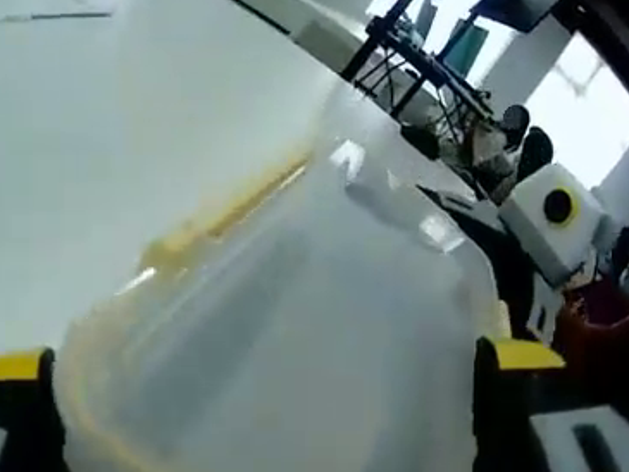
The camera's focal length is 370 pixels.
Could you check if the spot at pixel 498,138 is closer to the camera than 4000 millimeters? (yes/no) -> Yes
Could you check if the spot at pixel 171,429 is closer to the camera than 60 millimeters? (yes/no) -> No
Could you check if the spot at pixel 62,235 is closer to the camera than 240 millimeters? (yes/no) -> Yes
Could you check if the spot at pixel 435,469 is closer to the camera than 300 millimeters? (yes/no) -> Yes
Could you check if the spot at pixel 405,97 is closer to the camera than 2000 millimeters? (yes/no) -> Yes
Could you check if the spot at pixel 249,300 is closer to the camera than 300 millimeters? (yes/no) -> Yes
